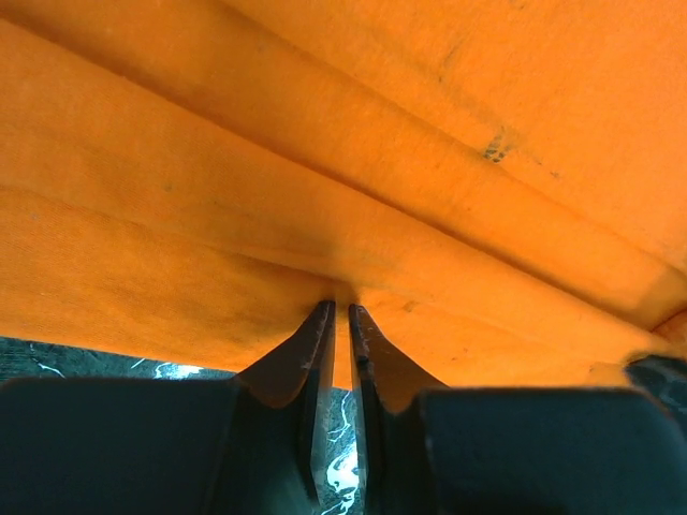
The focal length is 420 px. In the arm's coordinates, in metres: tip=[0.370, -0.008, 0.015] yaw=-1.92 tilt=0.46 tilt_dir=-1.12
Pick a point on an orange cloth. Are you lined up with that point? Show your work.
Orange cloth: at (462, 166)
Going straight down, the gripper lands at: (338, 313)
Offset right in the picture ~ 0.041 m
Offset up in the picture ~ 0.051 m
Picture right, in the arm's axes = (cos(yaw), sin(yaw)) = (cos(-1.92), sin(-1.92)) = (-0.342, -0.940)
Picture up, in the arm's axes = (-sin(yaw), cos(yaw)) = (0.940, -0.342)
Move = offset right * picture right + offset up * picture up = 0.041 * (-0.342, -0.940) + 0.051 * (0.940, -0.342) = (0.034, -0.056) m
Goal = tip + move = (0.370, -0.008) + (0.034, -0.056) = (0.404, -0.064) m
Length of the move = sqrt(0.034**2 + (-0.056)**2) = 0.066 m
Lined up (within 0.02 m)? 0.066 >= 0.02, so no
